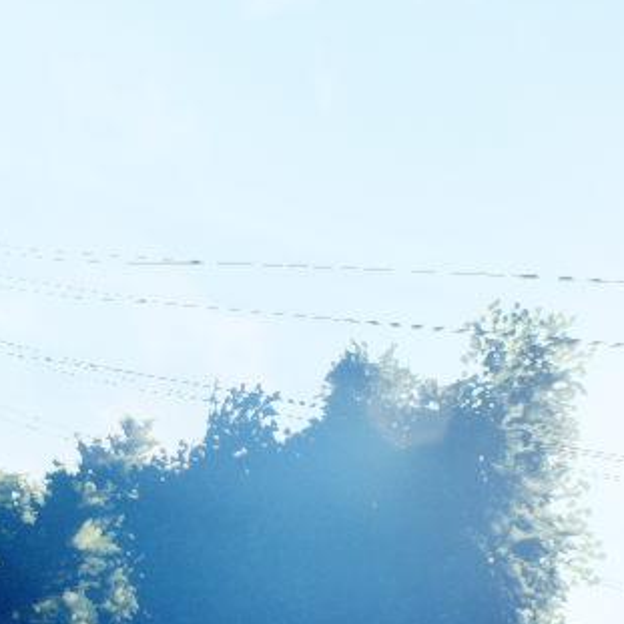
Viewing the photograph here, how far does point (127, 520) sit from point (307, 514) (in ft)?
35.3

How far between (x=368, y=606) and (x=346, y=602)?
902 millimetres

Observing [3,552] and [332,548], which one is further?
[3,552]

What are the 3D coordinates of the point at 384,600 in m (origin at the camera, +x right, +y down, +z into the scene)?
(2.97, 12.04, 24.92)

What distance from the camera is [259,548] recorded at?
35.0m

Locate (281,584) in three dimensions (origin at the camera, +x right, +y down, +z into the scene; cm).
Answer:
(-150, 1395, 3044)

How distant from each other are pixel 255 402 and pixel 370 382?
11.3 metres

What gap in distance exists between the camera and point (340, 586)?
82.8 feet

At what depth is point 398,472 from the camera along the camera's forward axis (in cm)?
2814

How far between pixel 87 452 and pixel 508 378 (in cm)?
3196

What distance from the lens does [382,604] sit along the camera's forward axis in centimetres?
2485

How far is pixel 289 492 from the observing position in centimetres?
3026

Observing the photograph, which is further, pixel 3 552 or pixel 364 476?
pixel 3 552

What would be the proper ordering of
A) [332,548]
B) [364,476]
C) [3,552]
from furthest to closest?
[3,552], [364,476], [332,548]

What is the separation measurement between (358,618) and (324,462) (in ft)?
22.9

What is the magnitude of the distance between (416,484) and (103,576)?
56387 millimetres

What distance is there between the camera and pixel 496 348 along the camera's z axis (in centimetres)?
3302

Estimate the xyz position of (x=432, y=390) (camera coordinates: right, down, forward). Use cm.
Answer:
(590, 423, 3167)

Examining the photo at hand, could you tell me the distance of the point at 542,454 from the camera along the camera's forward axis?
1294 inches

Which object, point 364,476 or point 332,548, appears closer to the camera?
point 332,548

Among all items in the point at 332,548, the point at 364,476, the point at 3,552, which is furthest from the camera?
the point at 3,552

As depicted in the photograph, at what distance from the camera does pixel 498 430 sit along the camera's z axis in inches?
1064

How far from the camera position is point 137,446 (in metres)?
49.0
